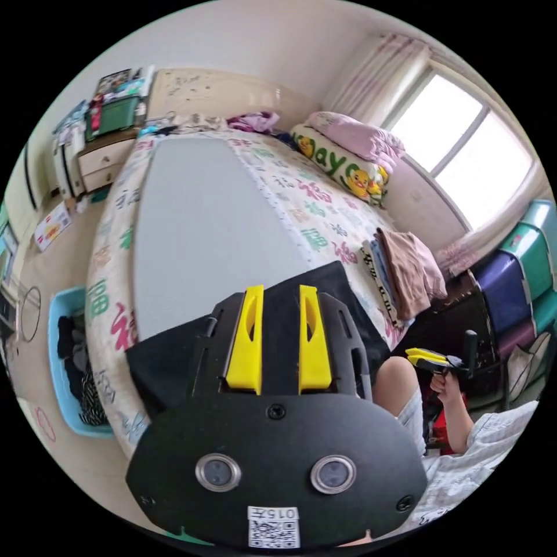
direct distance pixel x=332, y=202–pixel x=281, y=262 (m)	0.628
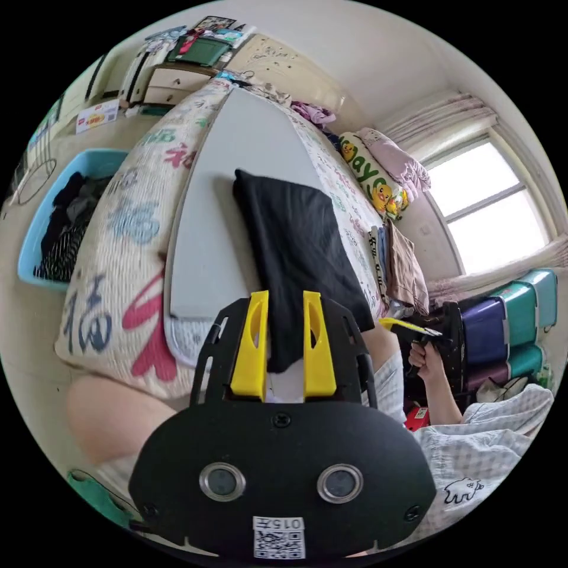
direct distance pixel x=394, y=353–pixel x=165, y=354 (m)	0.555
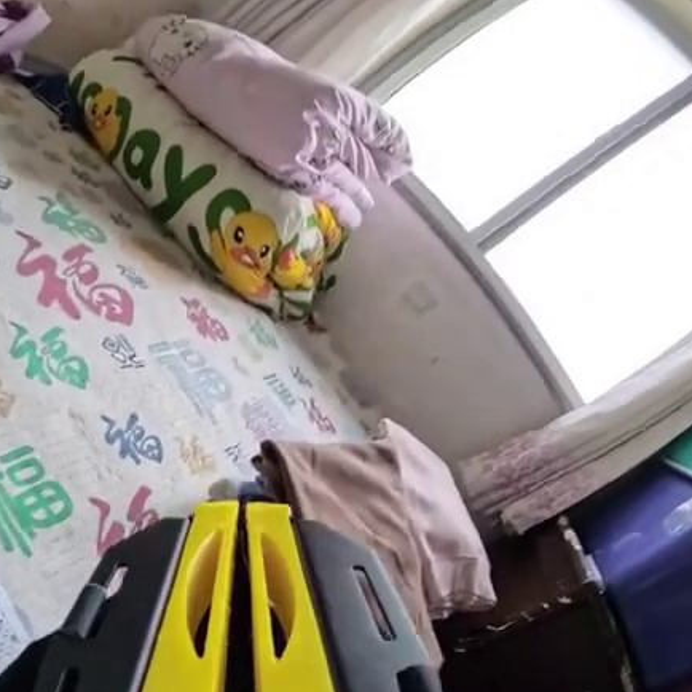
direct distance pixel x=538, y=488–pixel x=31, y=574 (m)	1.314
